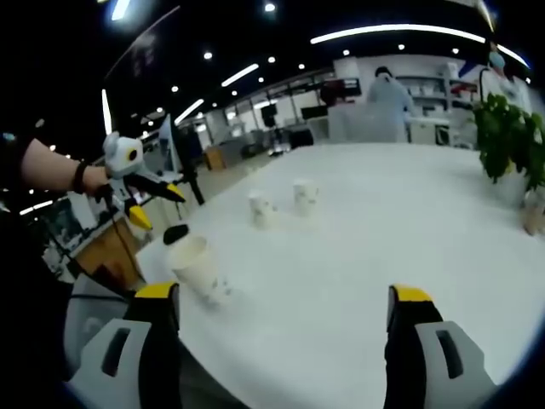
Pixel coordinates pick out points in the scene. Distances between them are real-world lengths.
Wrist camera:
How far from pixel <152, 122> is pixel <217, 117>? 224.3 centimeters or so.
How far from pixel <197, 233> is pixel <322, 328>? 43.2 centimeters or so.
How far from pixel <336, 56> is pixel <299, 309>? 547.7 centimeters or so.
